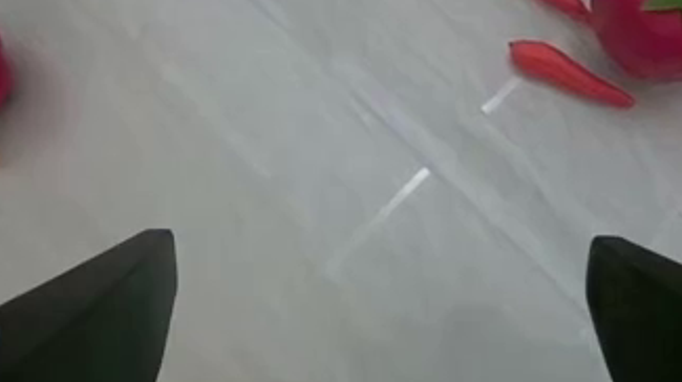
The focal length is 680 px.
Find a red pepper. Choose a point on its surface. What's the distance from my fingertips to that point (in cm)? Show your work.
Where the fingertips would meet: pixel (392, 257), depth ≈ 10.9 cm
Red pepper: pixel (538, 55), depth ≈ 29.9 cm
Ahead = object depth − fingertip depth = 29.9 − 10.9 = 19.0 cm
Right of the fingertips ≈ 8.2 cm
Down from the fingertips ≈ -5.6 cm
Straight-line distance = √(ahead² + right² + down²) = √(19.0² + 8.2² + (-5.6)²) = 21.4 cm
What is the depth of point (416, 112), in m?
0.312
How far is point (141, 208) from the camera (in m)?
0.325
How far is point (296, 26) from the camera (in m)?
0.336
